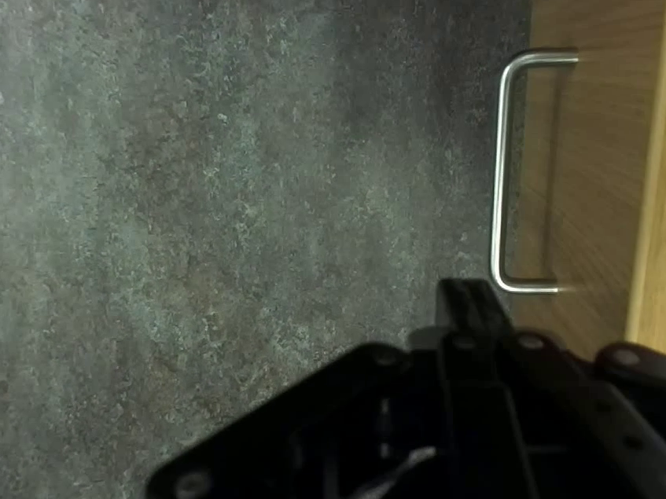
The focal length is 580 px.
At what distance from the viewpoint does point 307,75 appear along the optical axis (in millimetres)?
996

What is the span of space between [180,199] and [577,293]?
94.0 cm

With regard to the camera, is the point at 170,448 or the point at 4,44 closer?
the point at 4,44

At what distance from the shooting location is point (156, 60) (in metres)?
1.010

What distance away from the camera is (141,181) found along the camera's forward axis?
3.539 ft

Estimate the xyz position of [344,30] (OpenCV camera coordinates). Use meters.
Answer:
(0.019, -0.370, 0.968)

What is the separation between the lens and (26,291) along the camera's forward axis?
1.165m

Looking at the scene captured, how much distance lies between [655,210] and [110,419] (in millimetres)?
1265

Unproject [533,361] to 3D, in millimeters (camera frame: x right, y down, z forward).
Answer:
(42, 24, 119)

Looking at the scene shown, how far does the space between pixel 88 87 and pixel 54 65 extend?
2.61 inches

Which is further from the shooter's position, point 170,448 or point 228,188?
point 170,448

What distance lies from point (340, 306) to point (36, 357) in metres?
0.635

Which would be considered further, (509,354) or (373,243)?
(373,243)

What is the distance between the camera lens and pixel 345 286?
1113 millimetres

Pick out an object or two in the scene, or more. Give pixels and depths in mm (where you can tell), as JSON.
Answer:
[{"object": "metal handle", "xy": [501, 171]}, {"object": "grey floor", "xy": [125, 195], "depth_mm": 1090}]

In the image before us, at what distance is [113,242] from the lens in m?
1.120

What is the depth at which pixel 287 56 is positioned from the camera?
0.990 m

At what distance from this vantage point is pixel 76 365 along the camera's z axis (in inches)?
47.64
